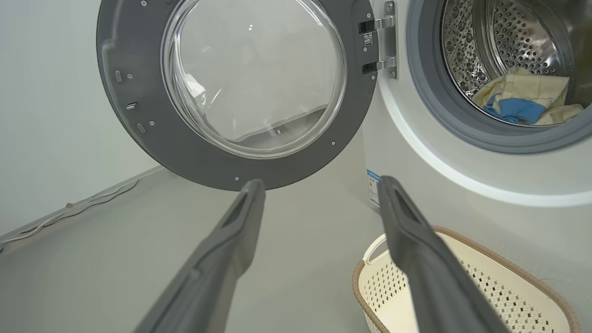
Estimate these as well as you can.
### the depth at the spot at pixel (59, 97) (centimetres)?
99.2 centimetres or so.

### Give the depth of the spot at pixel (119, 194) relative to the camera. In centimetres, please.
About 124.0 centimetres.

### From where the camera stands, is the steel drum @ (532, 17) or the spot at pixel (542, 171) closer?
The closer one is the spot at pixel (542, 171).

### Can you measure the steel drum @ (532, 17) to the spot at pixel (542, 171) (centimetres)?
Close to 40.9 centimetres.

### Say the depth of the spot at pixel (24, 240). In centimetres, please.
I'd estimate 108.9 centimetres.

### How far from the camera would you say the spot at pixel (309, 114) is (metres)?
Depth: 0.506 metres.

